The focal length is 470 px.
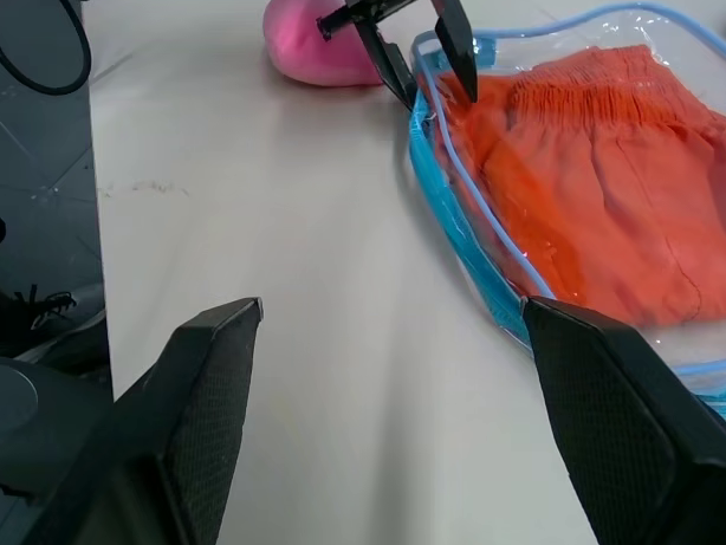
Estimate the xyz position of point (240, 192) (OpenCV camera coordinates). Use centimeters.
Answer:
(-6.8, -4.4, 25.7)

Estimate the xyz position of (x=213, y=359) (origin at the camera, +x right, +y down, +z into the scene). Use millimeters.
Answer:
(-22, 13, 70)

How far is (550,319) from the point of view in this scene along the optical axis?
3.53 inches

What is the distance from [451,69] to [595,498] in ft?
0.89

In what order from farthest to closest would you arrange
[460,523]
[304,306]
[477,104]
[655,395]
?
[477,104]
[304,306]
[460,523]
[655,395]

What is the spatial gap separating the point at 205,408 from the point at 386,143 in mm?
239

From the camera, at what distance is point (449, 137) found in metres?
0.26

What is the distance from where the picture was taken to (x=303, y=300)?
0.21m

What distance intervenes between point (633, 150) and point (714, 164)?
1.64 inches

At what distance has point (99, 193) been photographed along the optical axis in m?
0.26

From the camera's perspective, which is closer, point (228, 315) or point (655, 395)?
point (655, 395)

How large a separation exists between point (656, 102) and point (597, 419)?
0.912ft

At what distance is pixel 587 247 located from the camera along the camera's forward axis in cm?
21.7

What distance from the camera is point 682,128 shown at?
26.6 cm

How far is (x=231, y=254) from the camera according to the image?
22.9cm

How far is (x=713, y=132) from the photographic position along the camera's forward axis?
26.2 centimetres

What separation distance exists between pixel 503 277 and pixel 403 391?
69 mm

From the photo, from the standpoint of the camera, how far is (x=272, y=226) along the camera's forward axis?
241 millimetres

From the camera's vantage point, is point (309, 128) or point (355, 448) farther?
point (309, 128)

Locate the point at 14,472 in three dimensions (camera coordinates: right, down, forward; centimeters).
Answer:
(-24.1, 13.8, 31.5)

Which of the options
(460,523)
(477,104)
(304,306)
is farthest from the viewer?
(477,104)

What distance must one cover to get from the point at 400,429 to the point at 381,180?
0.14 metres

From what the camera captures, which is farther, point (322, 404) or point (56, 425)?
point (56, 425)
